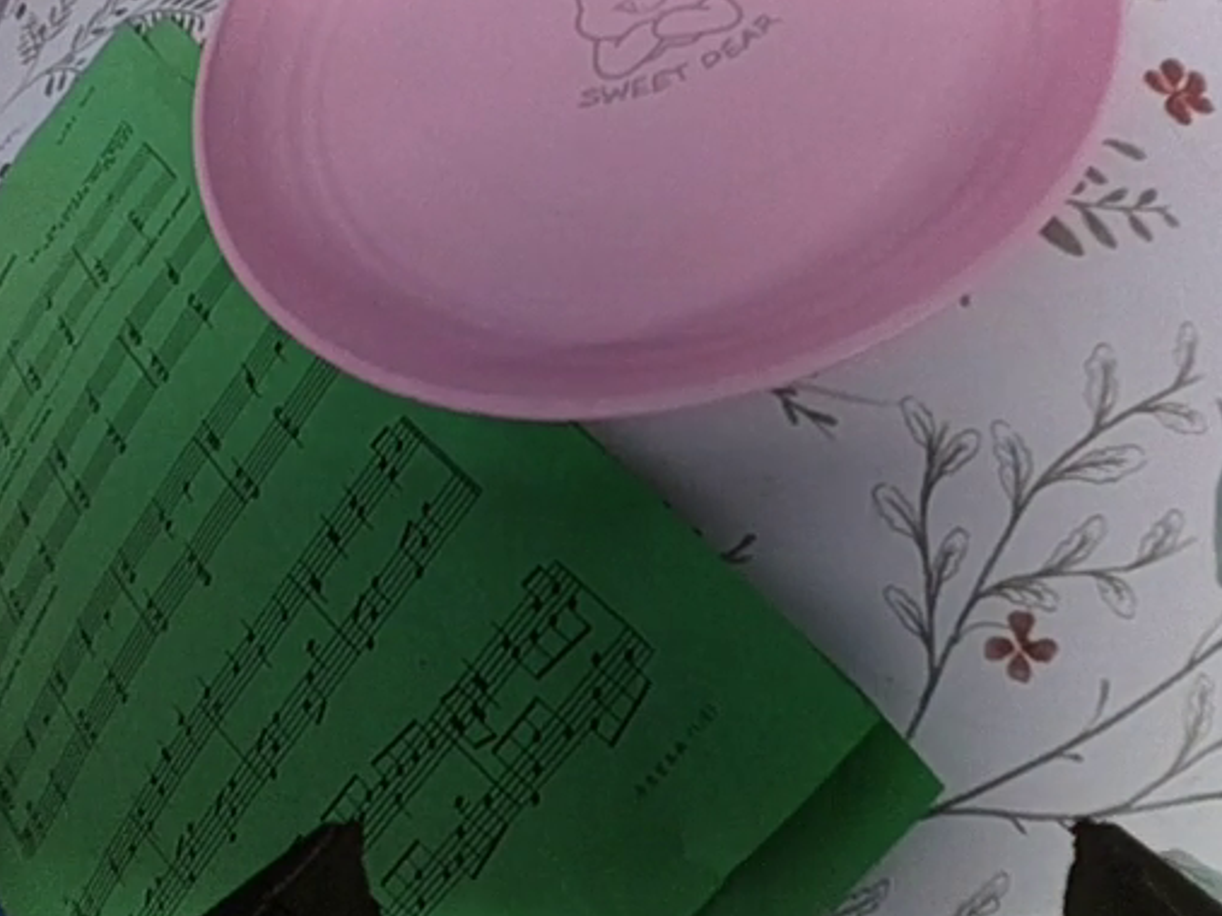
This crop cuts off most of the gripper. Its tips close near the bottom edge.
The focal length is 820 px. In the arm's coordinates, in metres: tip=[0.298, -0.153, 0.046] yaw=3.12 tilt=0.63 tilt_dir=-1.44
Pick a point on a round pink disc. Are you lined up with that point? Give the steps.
Round pink disc: at (557, 155)
Spot straight below the gripper: (743, 809)
Gap right in the image ≈ -0.036 m
Gap up in the image ≈ 0.123 m
Image right, in the arm's axes = (cos(yaw), sin(yaw)) = (cos(3.12), sin(3.12)) = (-1.000, 0.022)
Image up, in the arm's axes = (-sin(yaw), cos(yaw)) = (-0.022, -1.000)
Move = gap right × image right + gap up × image up = -0.036 × (-1.000, 0.022) + 0.123 × (-0.022, -1.000) = (0.033, -0.124) m
Goal = tip + move = (0.298, -0.153) + (0.033, -0.124) = (0.331, -0.277) m
Length of the move = √(0.033² + (-0.124)²) = 0.128 m
Lined up (within 0.02 m)? 0.128 ≥ 0.02, so no
